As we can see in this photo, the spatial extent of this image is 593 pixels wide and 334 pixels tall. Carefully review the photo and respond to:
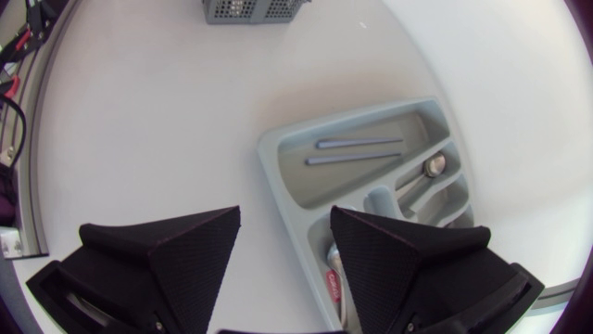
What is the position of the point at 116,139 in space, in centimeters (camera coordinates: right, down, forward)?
(-17.5, -1.7, 16.2)

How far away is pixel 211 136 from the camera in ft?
0.671

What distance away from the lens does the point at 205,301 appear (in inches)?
2.69

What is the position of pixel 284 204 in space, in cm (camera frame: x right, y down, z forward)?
(-0.3, 4.2, 17.9)

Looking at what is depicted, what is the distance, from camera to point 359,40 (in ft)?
1.217

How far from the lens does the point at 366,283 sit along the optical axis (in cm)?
7.2

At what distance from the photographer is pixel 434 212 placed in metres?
0.306

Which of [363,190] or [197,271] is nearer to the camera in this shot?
[197,271]

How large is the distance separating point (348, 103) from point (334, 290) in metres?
0.252

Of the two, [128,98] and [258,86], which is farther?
[258,86]

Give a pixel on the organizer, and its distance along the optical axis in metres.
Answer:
(267, 160), 0.185 metres

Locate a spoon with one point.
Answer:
(434, 166)

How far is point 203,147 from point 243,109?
0.202 feet

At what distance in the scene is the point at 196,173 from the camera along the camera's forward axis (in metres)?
0.189

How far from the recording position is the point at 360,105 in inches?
11.99

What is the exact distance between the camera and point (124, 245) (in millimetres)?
39

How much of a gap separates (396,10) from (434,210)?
660 millimetres

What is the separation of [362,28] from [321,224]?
43.4 centimetres

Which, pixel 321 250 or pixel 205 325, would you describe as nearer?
pixel 205 325
